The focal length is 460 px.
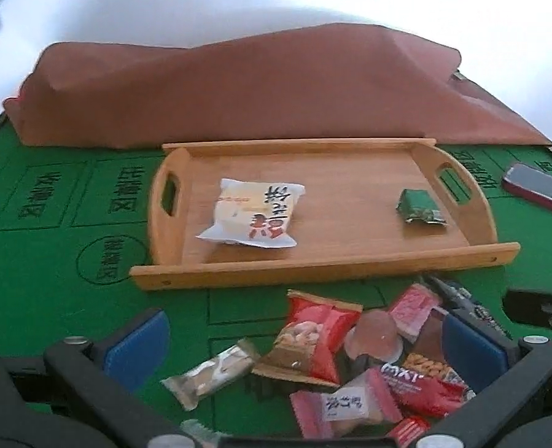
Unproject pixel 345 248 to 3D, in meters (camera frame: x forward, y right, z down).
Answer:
(0.462, 0.071, 0.025)

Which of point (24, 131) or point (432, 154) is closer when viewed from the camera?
point (432, 154)

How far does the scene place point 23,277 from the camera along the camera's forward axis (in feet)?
1.398

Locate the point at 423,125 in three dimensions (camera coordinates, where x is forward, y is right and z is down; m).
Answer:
(0.667, 0.225, -0.151)

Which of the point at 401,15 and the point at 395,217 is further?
the point at 401,15

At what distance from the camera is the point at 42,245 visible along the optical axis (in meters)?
0.469

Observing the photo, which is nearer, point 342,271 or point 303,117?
point 342,271

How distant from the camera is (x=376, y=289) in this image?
1.389 feet

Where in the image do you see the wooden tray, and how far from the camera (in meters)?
[470,255], 0.423 meters

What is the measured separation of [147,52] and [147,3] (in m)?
0.284

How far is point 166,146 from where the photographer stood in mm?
598

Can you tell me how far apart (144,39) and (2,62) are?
40.8 cm

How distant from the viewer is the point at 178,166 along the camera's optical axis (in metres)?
0.558

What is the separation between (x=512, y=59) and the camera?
113.4 cm

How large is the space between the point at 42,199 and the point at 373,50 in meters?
0.564

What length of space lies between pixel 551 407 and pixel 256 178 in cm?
50.1

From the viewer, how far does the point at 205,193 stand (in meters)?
0.537

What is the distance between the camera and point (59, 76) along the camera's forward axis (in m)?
0.591
